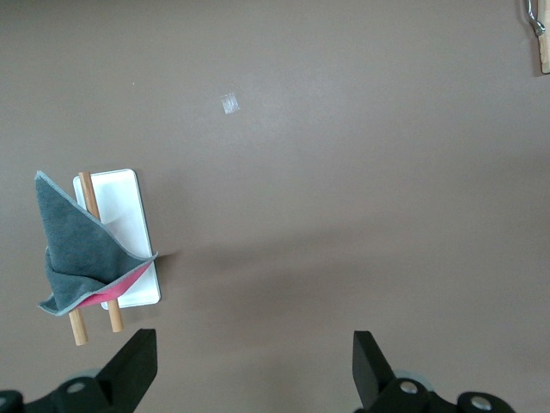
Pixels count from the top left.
Looking down the gripper's axis, the fingertips are behind the cloth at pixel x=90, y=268 by 29.6 cm.
The lateral offset of the cloth from the gripper fingertips is 25.3 cm to the left.
